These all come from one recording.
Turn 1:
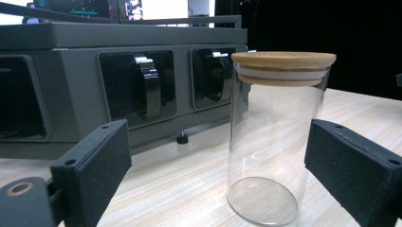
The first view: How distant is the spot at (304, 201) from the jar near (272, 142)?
3.4 in

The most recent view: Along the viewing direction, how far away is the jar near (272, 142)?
5.4 in

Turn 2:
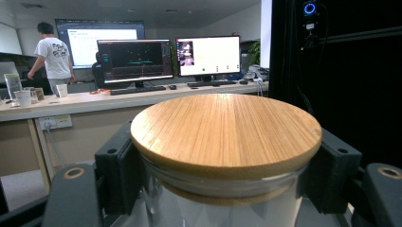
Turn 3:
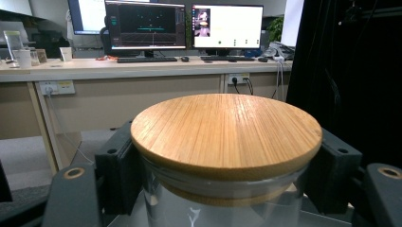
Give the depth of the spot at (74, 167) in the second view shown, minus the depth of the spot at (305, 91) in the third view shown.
-48.3 in

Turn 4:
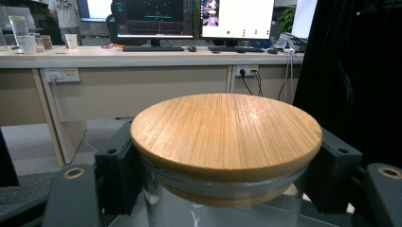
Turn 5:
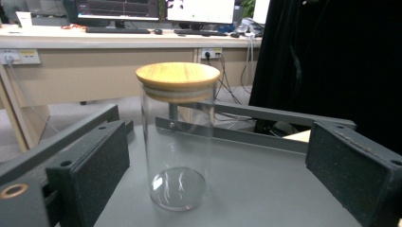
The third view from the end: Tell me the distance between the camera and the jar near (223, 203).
2.3 in

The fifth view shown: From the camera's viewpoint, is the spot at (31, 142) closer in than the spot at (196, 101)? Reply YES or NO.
NO

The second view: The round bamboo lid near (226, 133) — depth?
2.8 in

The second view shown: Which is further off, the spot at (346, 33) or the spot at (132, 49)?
the spot at (132, 49)

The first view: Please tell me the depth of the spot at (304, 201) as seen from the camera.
7.1 in

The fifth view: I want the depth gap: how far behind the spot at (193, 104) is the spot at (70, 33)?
44.2 in

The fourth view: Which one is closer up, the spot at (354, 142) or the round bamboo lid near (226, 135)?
the round bamboo lid near (226, 135)

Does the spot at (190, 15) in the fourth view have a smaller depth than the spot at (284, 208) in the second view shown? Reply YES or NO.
NO

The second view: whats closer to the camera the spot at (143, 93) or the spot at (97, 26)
the spot at (143, 93)

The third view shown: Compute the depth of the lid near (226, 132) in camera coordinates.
2.9 in

